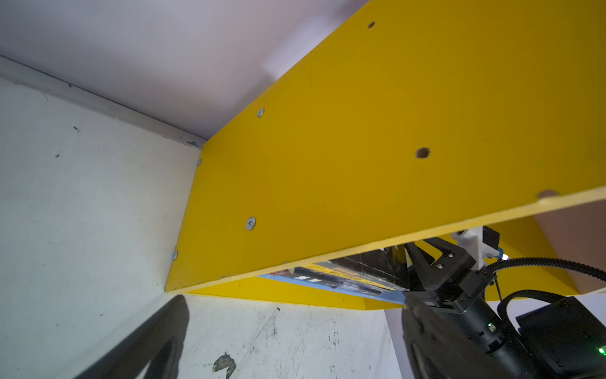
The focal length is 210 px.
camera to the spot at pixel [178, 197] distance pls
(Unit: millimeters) Roughly 282 mm from the viewpoint.
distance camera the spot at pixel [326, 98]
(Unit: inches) 7.1 in or so.
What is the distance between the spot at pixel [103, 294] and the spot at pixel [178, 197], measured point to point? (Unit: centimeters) I get 12.0 cm.
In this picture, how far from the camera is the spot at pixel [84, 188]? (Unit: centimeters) Around 21.0 cm.
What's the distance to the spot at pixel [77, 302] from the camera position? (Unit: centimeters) The depth is 18.2 cm.
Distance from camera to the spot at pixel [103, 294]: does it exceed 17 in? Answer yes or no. No.
